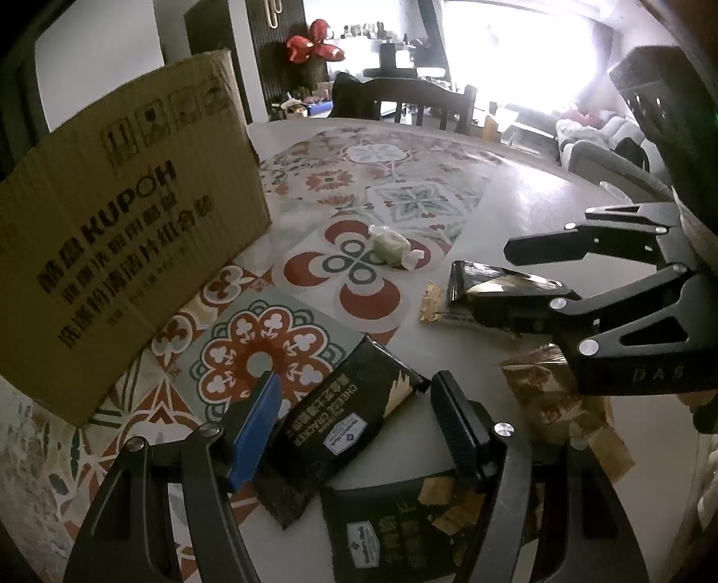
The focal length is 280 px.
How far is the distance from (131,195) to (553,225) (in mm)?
316

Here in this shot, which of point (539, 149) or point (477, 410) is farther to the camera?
point (539, 149)

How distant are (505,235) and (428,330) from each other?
0.114m

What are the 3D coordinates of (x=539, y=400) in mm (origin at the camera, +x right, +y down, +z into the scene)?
(73, 38, 88)

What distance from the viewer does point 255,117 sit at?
82.25 inches

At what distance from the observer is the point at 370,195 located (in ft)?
0.776

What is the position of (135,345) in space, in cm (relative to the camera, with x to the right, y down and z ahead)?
(-14.7, 2.7, 14.0)

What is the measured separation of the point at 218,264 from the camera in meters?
0.183

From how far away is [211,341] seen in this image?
150 millimetres

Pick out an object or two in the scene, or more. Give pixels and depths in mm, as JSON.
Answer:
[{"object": "black cheese cracker packet", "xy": [341, 422], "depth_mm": 106}]

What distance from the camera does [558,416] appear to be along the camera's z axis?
7.8 cm

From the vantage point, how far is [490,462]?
65 mm

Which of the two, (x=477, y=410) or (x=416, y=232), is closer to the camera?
(x=477, y=410)

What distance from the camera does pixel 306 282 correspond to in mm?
173

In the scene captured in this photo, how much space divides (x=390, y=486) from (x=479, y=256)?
0.153 meters

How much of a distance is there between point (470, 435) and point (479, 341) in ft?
0.238

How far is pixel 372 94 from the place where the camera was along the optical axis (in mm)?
529

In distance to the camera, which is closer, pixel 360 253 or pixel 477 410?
pixel 477 410
